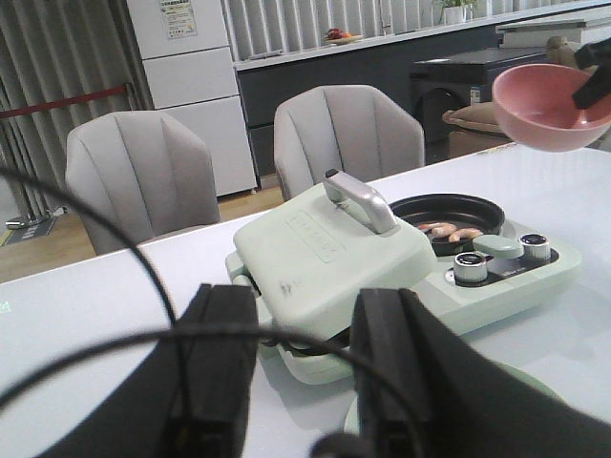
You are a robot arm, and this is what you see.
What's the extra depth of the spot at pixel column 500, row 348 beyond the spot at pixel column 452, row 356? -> 405 mm
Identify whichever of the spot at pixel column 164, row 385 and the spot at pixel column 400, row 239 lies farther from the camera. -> the spot at pixel column 400, row 239
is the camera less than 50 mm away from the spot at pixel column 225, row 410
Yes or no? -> no
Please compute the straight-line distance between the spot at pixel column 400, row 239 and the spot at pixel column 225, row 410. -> 394 mm
